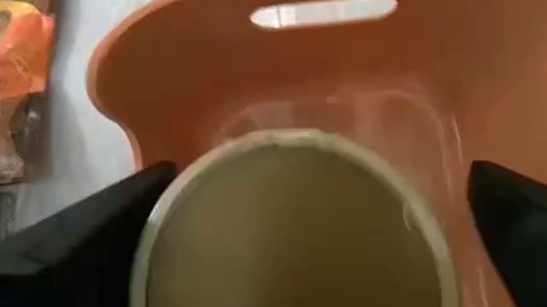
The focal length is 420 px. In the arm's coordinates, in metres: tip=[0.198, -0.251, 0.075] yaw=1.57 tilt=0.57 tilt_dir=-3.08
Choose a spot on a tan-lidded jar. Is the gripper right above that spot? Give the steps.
Tan-lidded jar: pixel (292, 237)
Spot straight below the gripper: (327, 182)
Gap right in the image ~ -0.008 m
Gap up in the image ~ -0.012 m
Image right, in the arm's axes = (cos(yaw), sin(yaw)) = (cos(1.57), sin(1.57)) = (0.001, 1.000)
Image up, in the arm's axes = (-sin(yaw), cos(yaw)) = (-1.000, 0.001)
Move = gap right * image right + gap up * image up = -0.008 * (0.001, 1.000) + (-0.012) * (-1.000, 0.001) = (0.012, -0.008) m
Target = tip + move = (0.198, -0.251) + (0.012, -0.008) = (0.210, -0.259) m
Distance to move = sqrt(0.012**2 + (-0.008)**2) = 0.014 m
Lined up (within 0.02 m)? 0.014 < 0.02, so yes
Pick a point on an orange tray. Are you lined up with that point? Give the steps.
Orange tray: pixel (494, 40)
Spot straight below the gripper: (327, 182)
Gap right in the image ~ 0.059 m
Gap up in the image ~ 0.048 m
Image right, in the arm's axes = (cos(yaw), sin(yaw)) = (cos(1.57), sin(1.57)) = (0.001, 1.000)
Image up, in the arm's axes = (-sin(yaw), cos(yaw)) = (-1.000, 0.001)
Move = gap right * image right + gap up * image up = 0.059 * (0.001, 1.000) + 0.048 * (-1.000, 0.001) = (-0.048, 0.059) m
Target = tip + move = (0.198, -0.251) + (-0.048, 0.059) = (0.150, -0.192) m
Distance to move = sqrt((-0.048)**2 + 0.059**2) = 0.076 m
Lined up (within 0.02 m)? 0.076 >= 0.02, so no
